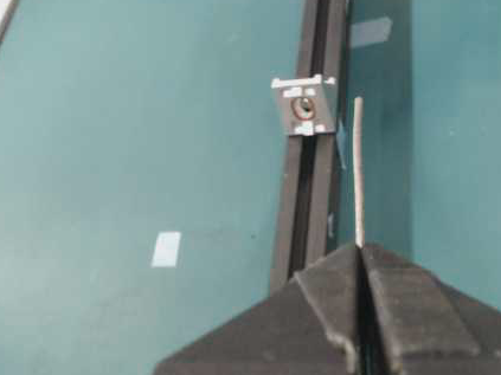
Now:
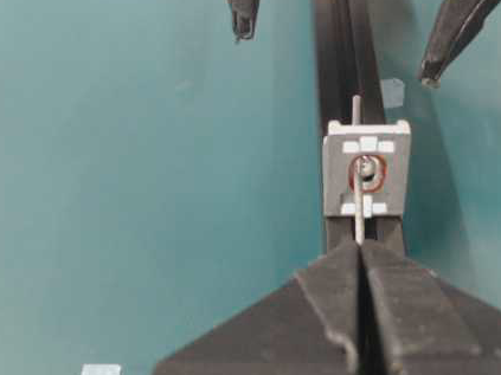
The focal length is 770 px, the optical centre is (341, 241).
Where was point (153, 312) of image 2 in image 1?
[201, 201]
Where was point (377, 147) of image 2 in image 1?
[303, 93]
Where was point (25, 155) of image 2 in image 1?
[131, 102]
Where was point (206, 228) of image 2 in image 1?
[239, 146]
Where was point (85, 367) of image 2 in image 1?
[160, 234]
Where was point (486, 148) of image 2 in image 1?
[442, 75]
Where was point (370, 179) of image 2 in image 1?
[309, 110]
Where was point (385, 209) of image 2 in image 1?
[323, 129]
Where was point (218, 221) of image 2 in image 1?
[247, 140]
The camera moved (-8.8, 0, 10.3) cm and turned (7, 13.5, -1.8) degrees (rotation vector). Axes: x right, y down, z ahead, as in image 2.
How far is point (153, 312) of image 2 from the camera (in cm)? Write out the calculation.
Match in image 1: (201, 201)
Lens distortion: small
Corrected for the turn = (201, 201) rotated by (-7, -13.5, 1.8) degrees = (1, 288)
Parallax in x = 1 - 153 = -152 px
Pixels from centre = 1 - 341 = -340 px
Depth = (focal length × move right - pixels from centre × move ahead) / parallax = (770 × (-8.8) - (-340) × 10.3) / (-152) = (-6776 - (-3502)) / (-152) = -3274 / (-152) = 21.5 cm
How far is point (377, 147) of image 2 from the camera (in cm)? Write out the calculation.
Match in image 1: (303, 93)
Lens distortion: small
Corrected for the turn = (303, 93) rotated by (-7, -13.5, 1.8) degrees = (121, 181)
Parallax in x = 121 - 377 = -256 px
Pixels from centre = 121 - 341 = -220 px
Depth = (focal length × move right - pixels from centre × move ahead) / parallax = (770 × (-8.8) - (-220) × 10.3) / (-256) = (-6776 - (-2266)) / (-256) = -4510 / (-256) = 17.6 cm
